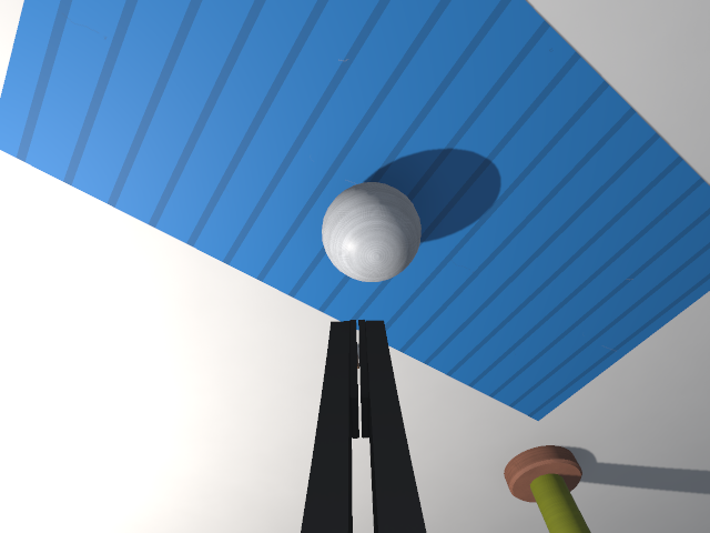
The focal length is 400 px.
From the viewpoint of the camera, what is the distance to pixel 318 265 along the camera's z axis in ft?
1.11

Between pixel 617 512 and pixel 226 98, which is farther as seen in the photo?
pixel 617 512

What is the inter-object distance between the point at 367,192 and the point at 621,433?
46.0 cm

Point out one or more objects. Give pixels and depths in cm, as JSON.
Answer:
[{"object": "ball", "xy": [371, 232], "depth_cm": 25.1}]

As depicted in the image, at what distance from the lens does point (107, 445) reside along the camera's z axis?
0.44m

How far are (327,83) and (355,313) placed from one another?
0.637ft

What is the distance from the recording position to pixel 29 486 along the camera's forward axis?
0.47m

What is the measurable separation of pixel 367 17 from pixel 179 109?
13.8 cm

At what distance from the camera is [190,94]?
26.7 centimetres

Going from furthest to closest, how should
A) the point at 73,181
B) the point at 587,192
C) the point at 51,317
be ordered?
the point at 51,317
the point at 587,192
the point at 73,181

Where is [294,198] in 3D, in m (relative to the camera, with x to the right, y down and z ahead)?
(-0.046, -0.052, 0.308)

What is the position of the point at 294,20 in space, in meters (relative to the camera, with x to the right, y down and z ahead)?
(-0.038, -0.153, 0.248)

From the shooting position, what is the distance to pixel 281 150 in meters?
0.29

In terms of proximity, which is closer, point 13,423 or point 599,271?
point 599,271

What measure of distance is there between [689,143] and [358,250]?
0.27 meters

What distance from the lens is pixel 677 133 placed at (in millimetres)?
299

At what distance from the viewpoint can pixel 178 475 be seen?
1.571 feet

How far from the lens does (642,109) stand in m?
0.29
